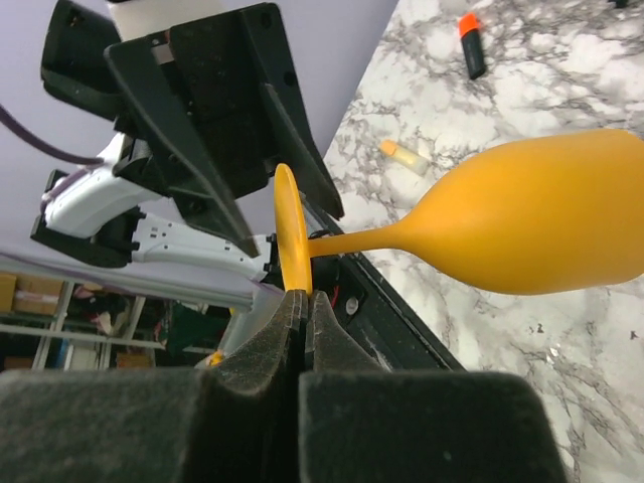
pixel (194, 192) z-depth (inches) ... 8
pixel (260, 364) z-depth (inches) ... 3
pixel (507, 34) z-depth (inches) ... 20
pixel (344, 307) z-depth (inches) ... 26
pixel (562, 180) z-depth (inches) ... 7
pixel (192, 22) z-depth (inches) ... 8
